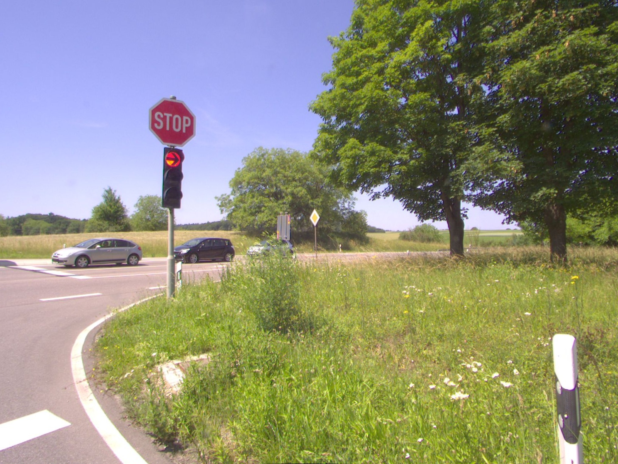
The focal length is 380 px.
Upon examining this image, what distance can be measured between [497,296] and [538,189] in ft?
21.9

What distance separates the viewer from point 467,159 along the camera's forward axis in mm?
12647

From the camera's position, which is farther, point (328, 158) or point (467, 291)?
point (328, 158)

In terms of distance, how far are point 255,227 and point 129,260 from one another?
34160mm

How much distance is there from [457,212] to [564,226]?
12.1 ft

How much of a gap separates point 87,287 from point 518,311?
12.0 meters

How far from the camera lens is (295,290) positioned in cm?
537

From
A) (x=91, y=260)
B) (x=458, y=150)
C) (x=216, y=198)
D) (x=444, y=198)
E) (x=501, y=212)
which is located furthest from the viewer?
(x=216, y=198)

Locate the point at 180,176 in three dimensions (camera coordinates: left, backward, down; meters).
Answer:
(2.51, -7.44, -1.05)

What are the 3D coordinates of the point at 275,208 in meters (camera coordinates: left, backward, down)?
(4.15, -47.50, -2.86)

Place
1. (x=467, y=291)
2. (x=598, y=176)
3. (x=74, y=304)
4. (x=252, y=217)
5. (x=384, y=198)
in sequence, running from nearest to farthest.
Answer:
1. (x=467, y=291)
2. (x=74, y=304)
3. (x=598, y=176)
4. (x=384, y=198)
5. (x=252, y=217)

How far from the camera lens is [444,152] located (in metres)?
12.5

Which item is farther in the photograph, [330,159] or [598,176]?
[330,159]

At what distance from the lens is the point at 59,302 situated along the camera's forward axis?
9370 millimetres

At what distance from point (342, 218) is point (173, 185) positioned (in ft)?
180

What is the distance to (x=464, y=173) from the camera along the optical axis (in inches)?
506

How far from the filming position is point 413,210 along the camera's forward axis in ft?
57.0

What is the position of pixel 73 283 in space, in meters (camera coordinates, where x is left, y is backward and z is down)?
(8.09, -12.89, 1.69)

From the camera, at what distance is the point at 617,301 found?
6192mm

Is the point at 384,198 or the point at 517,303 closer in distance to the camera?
the point at 517,303

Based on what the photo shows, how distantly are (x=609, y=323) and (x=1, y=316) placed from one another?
10685 millimetres

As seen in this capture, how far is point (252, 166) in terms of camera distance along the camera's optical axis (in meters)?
50.1

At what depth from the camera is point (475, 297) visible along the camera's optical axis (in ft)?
20.2
